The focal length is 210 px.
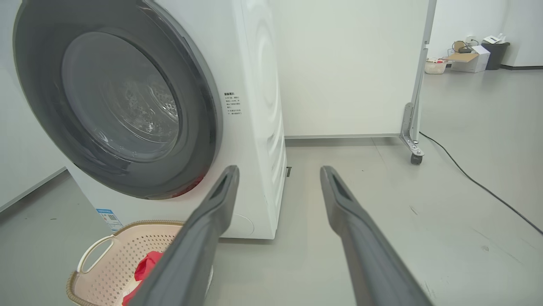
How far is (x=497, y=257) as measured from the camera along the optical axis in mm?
511

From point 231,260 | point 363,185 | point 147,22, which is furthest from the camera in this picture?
point 363,185

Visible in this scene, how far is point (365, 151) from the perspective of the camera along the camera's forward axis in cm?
107.8

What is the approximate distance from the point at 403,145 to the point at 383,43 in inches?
20.60

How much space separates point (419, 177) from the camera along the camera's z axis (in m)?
0.848

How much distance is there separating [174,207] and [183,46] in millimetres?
462

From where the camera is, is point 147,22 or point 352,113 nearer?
point 147,22

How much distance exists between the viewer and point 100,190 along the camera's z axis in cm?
64.6

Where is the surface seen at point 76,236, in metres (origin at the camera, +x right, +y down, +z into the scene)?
(-0.751, 0.336, 0.794)

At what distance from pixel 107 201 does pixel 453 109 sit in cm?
203.1

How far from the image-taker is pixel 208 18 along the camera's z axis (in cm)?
35.9

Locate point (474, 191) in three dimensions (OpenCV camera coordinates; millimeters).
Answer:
(757, 146, 732)

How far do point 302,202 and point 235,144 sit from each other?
1.429ft

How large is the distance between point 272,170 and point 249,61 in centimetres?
32.1

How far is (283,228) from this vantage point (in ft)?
2.288

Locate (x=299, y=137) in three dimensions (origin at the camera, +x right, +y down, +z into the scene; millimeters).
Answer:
(178, -76, 1192)

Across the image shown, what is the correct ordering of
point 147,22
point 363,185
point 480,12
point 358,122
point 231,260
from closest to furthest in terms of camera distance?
1. point 147,22
2. point 231,260
3. point 363,185
4. point 358,122
5. point 480,12

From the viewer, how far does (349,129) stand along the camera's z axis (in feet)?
3.675

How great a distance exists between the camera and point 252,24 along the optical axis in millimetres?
441

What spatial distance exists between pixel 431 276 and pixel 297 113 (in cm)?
85.0

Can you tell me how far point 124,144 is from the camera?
48.3 centimetres

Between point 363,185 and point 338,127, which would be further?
point 338,127

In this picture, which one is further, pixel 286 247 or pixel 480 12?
pixel 480 12
